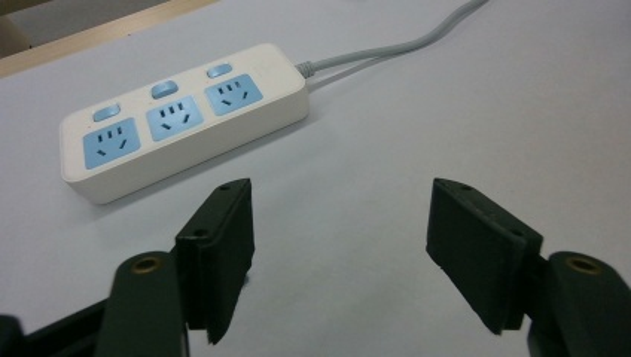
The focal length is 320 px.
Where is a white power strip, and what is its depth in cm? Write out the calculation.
Location: (139, 137)
Endpoints: (61, 169), (300, 73)
Apparent size = sqrt((300 - 61)^2 + (169 - 73)^2) = 258 px
Actual size ≈ 16.4 cm
Distance = focal length * actual size / apparent size = 320 * 16.4 / 258 = 20.3 cm
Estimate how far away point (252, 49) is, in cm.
25.6
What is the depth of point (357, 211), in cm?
19.7
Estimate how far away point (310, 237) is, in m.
0.189
